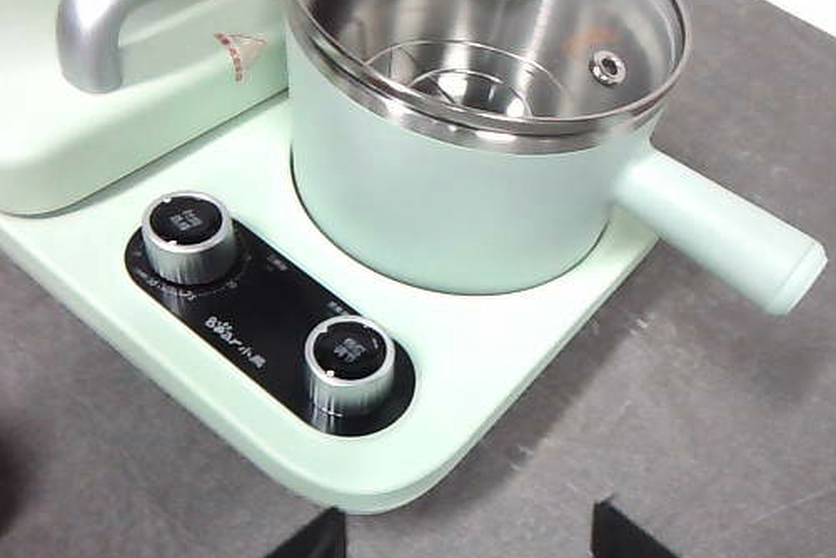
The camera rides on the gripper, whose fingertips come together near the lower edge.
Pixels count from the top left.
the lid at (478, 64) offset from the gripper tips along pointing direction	27.7 centimeters
